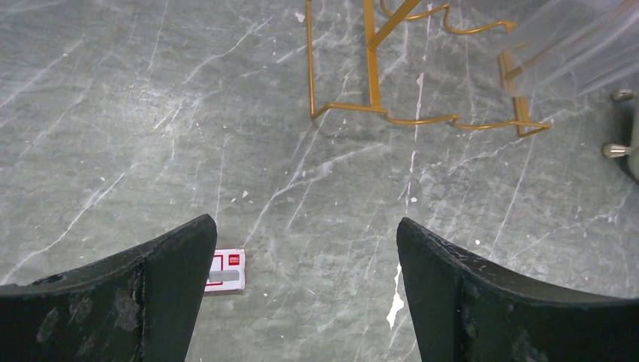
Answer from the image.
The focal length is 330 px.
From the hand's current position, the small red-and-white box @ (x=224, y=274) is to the left.
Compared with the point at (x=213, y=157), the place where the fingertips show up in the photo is lower.
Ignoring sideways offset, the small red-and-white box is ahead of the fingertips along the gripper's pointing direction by 0.040 m.
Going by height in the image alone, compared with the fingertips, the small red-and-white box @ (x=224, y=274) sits lower.
